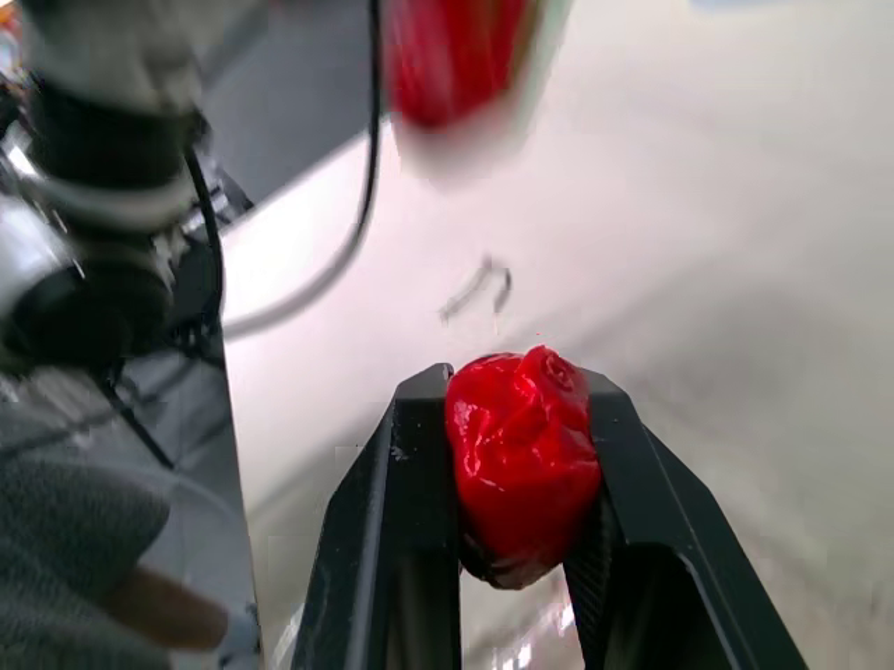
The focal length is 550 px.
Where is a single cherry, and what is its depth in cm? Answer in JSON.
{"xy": [521, 454], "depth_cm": 6.3}
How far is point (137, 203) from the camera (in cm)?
22.3
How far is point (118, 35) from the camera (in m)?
0.182
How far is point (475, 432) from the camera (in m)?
0.066
